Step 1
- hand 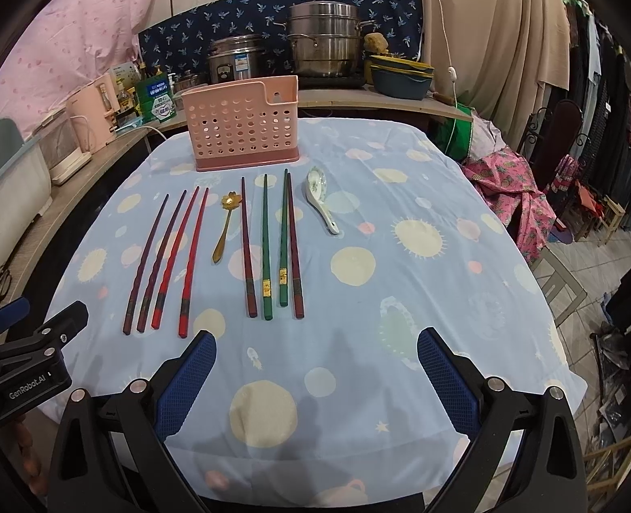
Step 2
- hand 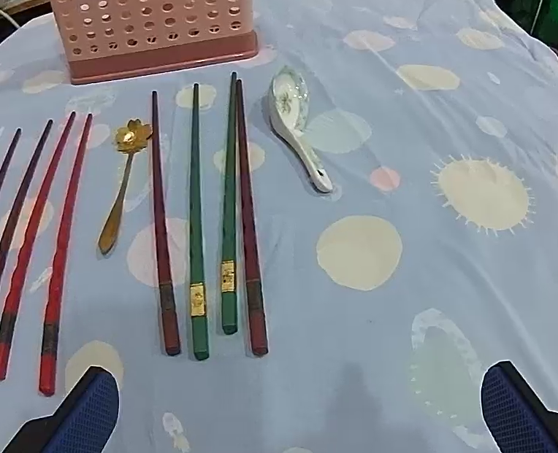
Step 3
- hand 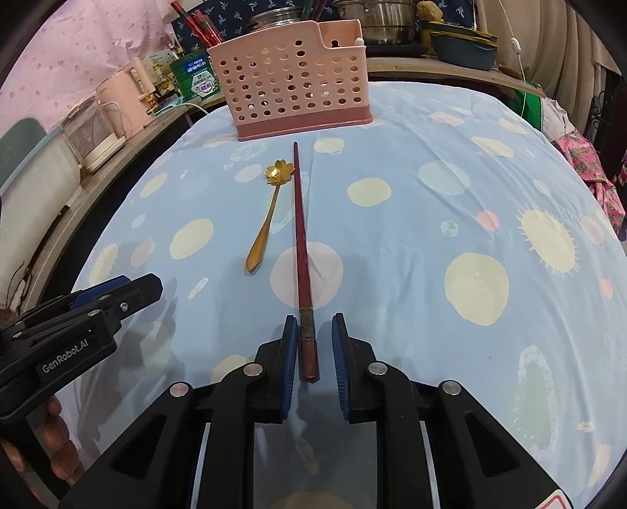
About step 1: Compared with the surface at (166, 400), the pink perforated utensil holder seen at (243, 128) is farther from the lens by 28.5 cm.
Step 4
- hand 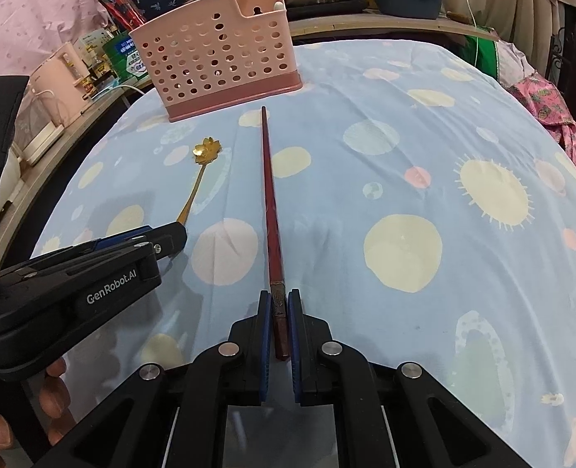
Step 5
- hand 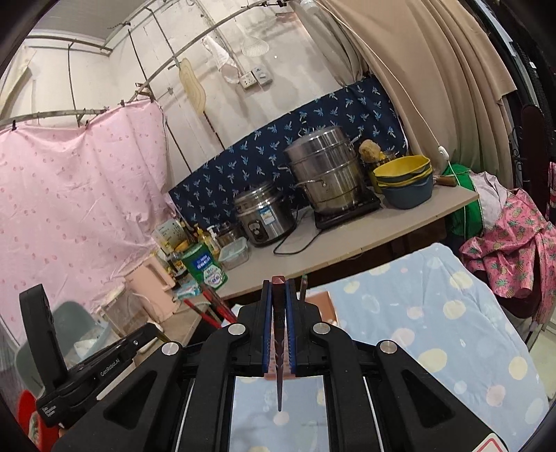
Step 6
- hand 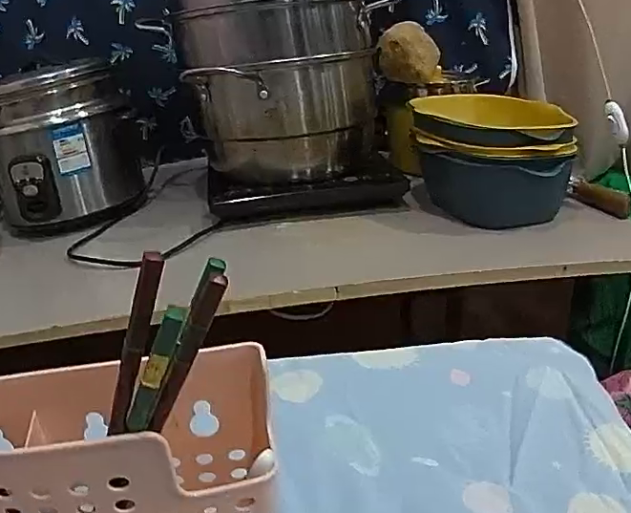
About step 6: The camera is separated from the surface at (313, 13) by 73.2 cm.
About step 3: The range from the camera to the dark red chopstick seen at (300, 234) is 16.6 cm.
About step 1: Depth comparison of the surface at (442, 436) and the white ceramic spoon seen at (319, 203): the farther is the white ceramic spoon seen at (319, 203).
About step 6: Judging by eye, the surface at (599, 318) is 86.1 cm from the camera.
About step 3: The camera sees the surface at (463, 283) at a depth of 12.3 cm.
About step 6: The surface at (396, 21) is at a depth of 100.9 cm.
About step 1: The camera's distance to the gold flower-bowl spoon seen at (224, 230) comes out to 29.1 cm.
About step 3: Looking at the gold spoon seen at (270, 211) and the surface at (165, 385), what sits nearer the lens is the surface at (165, 385).
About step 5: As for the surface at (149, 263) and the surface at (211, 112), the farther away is the surface at (211, 112).
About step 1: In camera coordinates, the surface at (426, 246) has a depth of 26.9 cm.
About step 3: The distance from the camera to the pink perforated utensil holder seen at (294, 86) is 23.0 cm.
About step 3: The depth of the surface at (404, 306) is 12.4 cm.
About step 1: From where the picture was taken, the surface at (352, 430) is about 14.8 cm away.
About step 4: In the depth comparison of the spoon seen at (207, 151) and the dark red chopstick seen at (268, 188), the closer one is the dark red chopstick.
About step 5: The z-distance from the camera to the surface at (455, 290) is 32.8 cm.
